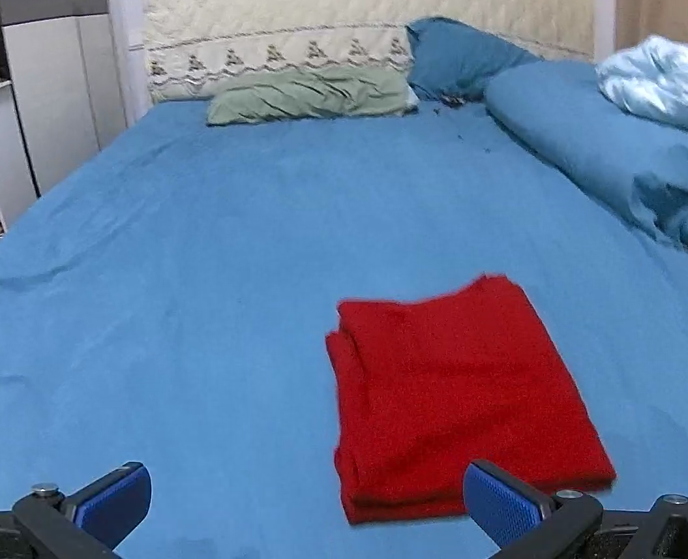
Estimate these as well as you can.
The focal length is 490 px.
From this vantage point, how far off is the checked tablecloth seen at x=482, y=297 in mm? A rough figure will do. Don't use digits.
checked tablecloth not found
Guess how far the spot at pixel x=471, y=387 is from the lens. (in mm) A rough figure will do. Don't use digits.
four hundred millimetres
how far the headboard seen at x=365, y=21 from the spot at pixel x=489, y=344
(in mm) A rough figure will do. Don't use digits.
one thousand five hundred thirty-four millimetres
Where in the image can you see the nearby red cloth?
x=456, y=399
